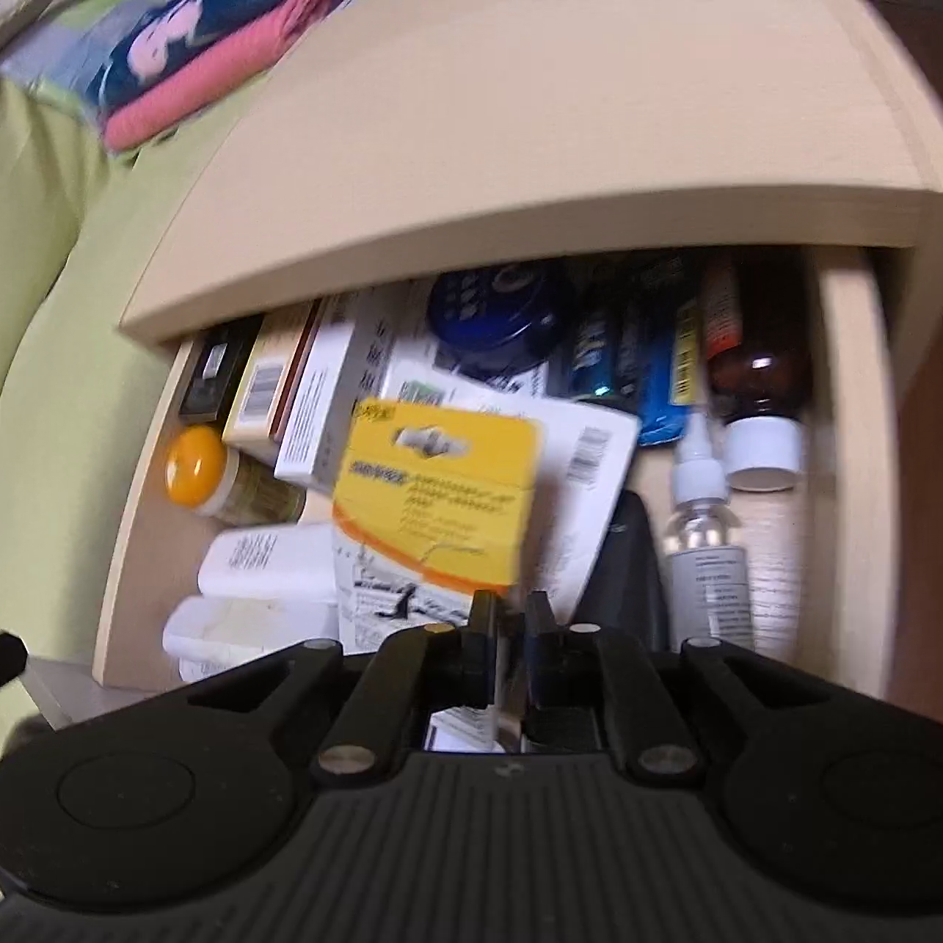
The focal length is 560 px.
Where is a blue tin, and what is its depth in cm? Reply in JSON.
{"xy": [498, 309], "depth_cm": 22.1}
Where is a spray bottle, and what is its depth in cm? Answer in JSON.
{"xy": [707, 544], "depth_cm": 18.3}
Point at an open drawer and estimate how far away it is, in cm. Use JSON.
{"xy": [850, 441], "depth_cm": 13.1}
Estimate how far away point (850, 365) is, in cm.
13.5
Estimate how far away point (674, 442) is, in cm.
20.8
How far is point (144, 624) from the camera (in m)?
0.24
